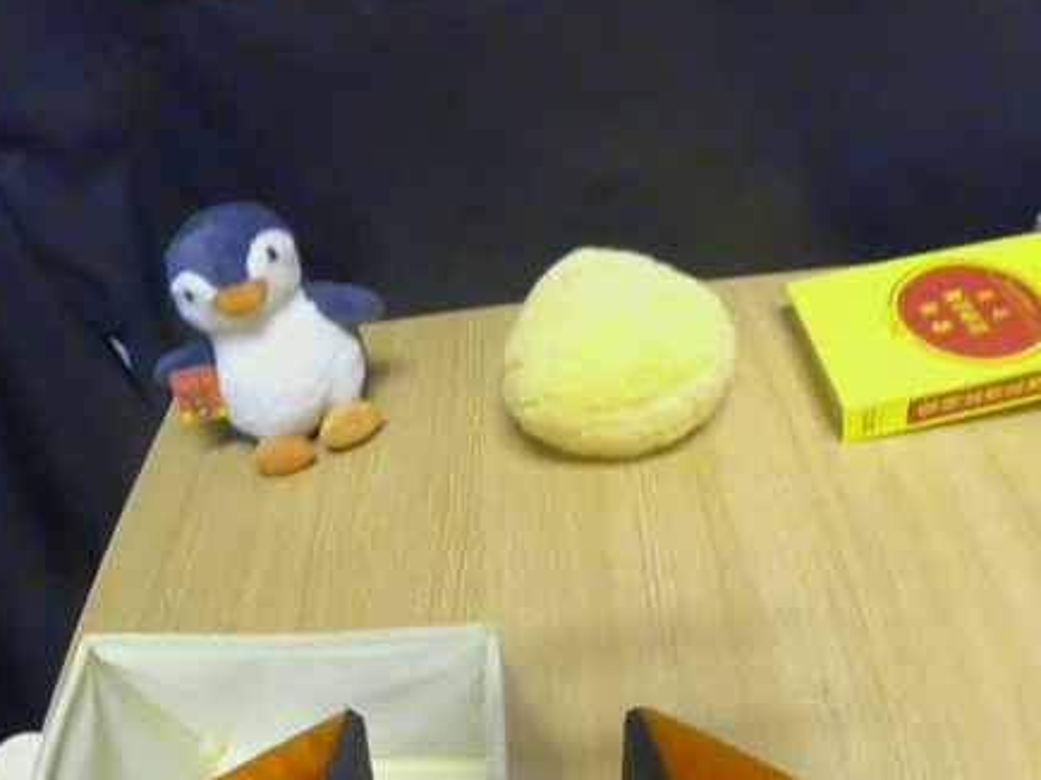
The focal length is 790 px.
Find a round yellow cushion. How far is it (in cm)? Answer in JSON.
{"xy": [618, 350], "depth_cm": 49.0}
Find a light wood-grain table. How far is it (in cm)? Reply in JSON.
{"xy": [922, 618], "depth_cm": 40.2}
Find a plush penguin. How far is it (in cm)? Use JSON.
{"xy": [266, 338], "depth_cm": 55.3}
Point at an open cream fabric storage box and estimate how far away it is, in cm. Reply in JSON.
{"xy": [276, 714], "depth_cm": 32.0}
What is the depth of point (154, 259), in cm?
88.1
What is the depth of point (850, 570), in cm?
44.1
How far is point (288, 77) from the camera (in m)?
0.679
